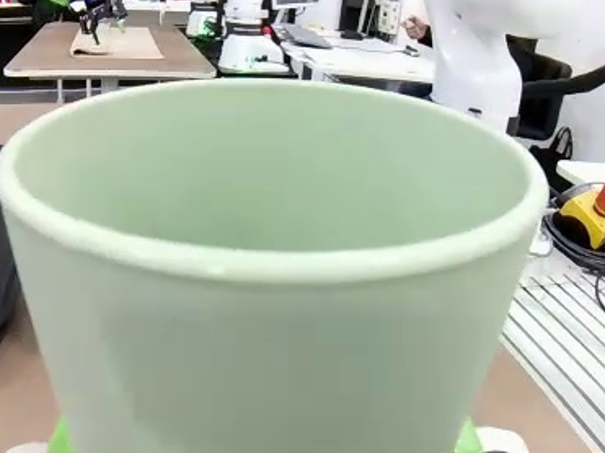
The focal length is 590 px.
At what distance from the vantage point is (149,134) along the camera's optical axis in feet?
0.384

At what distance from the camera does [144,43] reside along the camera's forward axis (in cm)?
197.8

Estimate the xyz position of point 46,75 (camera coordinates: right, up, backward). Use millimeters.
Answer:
(-685, 408, -1451)

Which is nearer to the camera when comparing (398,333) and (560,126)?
(398,333)

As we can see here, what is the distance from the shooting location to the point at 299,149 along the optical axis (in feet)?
0.421

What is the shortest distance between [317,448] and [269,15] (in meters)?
1.825

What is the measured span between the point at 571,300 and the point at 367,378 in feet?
2.366

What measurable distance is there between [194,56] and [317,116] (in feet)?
5.954

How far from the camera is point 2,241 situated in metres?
0.377

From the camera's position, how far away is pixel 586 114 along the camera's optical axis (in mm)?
2918

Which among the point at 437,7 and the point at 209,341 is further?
the point at 437,7

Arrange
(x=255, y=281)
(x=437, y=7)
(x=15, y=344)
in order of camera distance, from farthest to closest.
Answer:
(x=437, y=7) > (x=15, y=344) > (x=255, y=281)

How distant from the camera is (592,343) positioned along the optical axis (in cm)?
61.6

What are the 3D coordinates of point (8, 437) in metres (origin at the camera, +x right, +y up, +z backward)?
(-0.129, -0.095, -0.229)

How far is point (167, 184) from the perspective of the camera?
123 mm

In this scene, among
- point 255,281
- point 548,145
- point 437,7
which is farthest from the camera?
point 548,145

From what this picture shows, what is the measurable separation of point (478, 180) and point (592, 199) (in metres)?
0.843

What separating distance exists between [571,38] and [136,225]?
3393 mm

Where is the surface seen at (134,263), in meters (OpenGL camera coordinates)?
(-0.017, -0.004, -0.057)

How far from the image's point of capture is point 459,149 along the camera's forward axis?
0.352 feet

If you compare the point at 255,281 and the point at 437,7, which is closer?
the point at 255,281

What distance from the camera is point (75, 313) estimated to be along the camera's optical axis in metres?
0.065
